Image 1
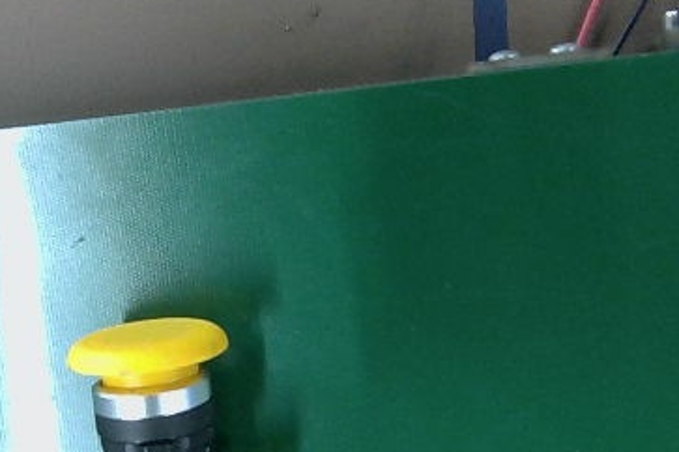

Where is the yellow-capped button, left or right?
Left.

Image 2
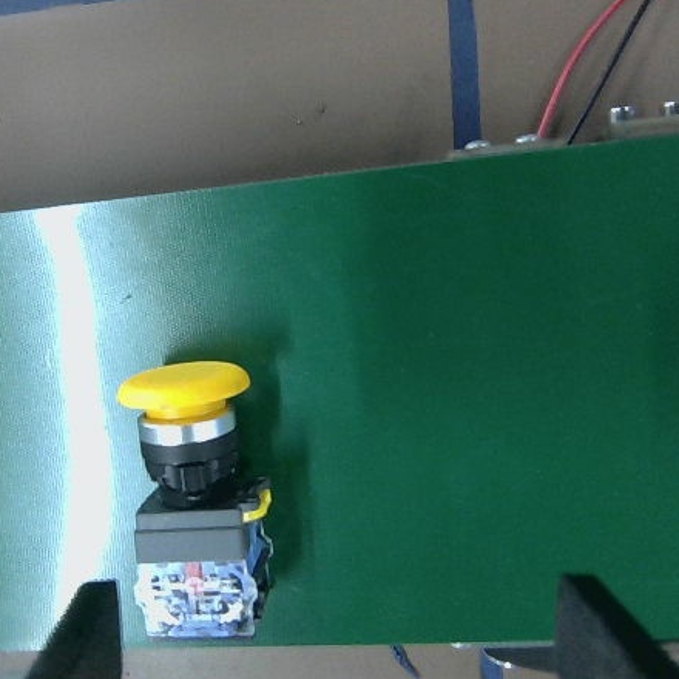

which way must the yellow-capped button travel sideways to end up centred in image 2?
Right.

